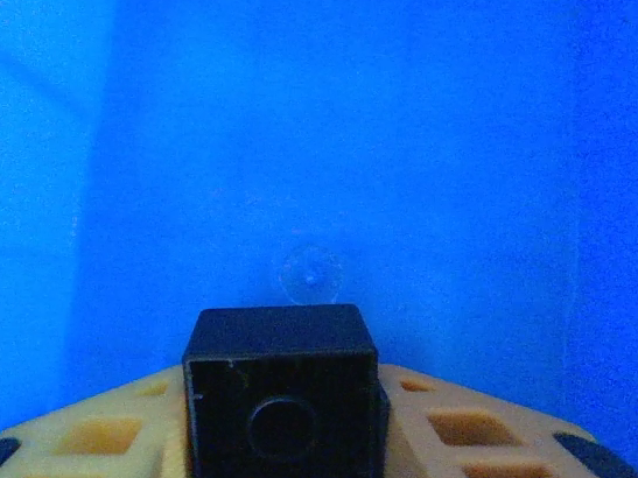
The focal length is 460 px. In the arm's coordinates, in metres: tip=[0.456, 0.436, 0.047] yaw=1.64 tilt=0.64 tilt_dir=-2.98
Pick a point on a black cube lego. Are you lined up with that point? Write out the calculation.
Black cube lego: pixel (282, 401)
Going straight down, the gripper lands at: (284, 390)
Offset right in the picture ≈ 0.001 m
Offset up in the picture ≈ 0.001 m
Picture right, in the arm's axes = (cos(yaw), sin(yaw)) = (cos(1.64), sin(1.64)) = (-0.069, 0.998)
Picture up, in the arm's axes = (-sin(yaw), cos(yaw)) = (-0.998, -0.069)
Move = offset right × picture right + offset up × picture up = 0.001 × (-0.069, 0.998) + 0.001 × (-0.998, -0.069) = (-0.001, 0.001) m
Target = tip + move = (0.456, 0.436) + (-0.001, 0.001) = (0.455, 0.437) m
Length of the move = √((-0.001)² + 0.001²) = 0.001 m
Lined up (within 0.02 m)? 0.001 < 0.02, so yes
